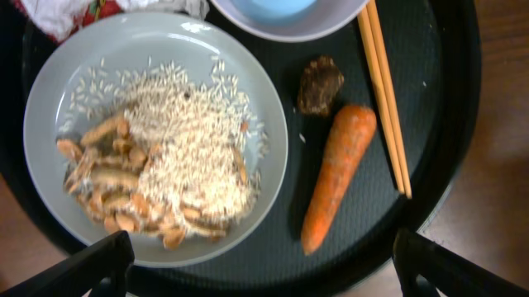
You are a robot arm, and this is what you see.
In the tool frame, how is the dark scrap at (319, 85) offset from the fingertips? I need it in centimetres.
In the end effector's own frame, reaching the dark scrap at (319, 85) takes a move of 4.0 cm to the right, 2.8 cm up and 12.5 cm forward.
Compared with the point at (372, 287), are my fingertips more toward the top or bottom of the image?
The fingertips are nearer the top of the image than the point at (372, 287).
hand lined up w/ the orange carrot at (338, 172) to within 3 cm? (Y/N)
N
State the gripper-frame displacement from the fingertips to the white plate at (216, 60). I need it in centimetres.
Expressed in the hand's own frame, the displacement to the white plate at (216, 60) is 3.6 cm to the left, 4.3 cm up and 14.2 cm forward.
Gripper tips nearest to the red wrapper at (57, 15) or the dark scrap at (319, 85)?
Given the red wrapper at (57, 15) and the dark scrap at (319, 85), the closer one to the gripper is the dark scrap.
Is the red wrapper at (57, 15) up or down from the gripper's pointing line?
In the end effector's frame, the vertical direction toward the red wrapper at (57, 15) is up.
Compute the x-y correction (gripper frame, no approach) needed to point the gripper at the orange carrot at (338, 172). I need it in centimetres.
The alignment correction needed for the orange carrot at (338, 172) in the tool frame is 5.6 cm to the right and 3.3 cm down.
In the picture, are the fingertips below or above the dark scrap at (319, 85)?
The fingertips appear below the dark scrap at (319, 85) in the picture.
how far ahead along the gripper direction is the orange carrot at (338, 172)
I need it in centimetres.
The orange carrot at (338, 172) lies ahead of the gripper tips, along the gripper axis, by 10.3 cm.
